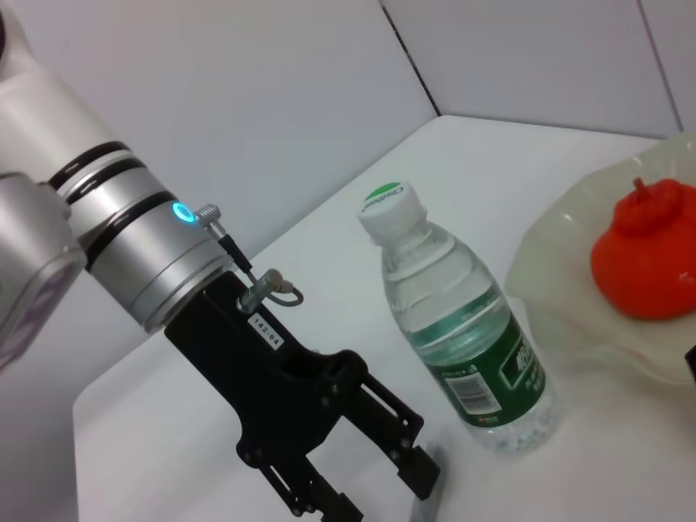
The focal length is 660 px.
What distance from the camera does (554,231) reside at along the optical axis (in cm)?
46.9

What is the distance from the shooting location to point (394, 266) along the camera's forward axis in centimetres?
34.7

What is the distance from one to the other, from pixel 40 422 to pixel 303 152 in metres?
0.473

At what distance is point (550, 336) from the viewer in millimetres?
387

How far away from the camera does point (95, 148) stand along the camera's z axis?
0.335 m

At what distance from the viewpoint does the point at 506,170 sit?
682mm

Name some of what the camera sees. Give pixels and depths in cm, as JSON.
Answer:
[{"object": "bottle", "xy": [457, 338], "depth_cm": 35.3}]

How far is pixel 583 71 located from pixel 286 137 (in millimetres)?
381

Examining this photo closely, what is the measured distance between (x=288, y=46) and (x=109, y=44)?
0.206m

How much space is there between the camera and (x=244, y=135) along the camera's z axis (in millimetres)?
822

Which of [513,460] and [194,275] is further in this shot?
[513,460]

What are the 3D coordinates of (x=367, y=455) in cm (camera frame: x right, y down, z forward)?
(0.8, 13.5, 46.4)

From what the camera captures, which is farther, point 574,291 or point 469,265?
point 574,291

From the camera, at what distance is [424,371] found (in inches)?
19.75

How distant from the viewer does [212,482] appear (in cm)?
53.3

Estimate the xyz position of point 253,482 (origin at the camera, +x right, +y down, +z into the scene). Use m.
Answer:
(-0.077, 0.168, 0.506)

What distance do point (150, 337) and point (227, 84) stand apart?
0.335 meters

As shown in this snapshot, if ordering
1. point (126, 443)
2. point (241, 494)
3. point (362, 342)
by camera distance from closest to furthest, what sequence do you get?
point (241, 494) → point (362, 342) → point (126, 443)
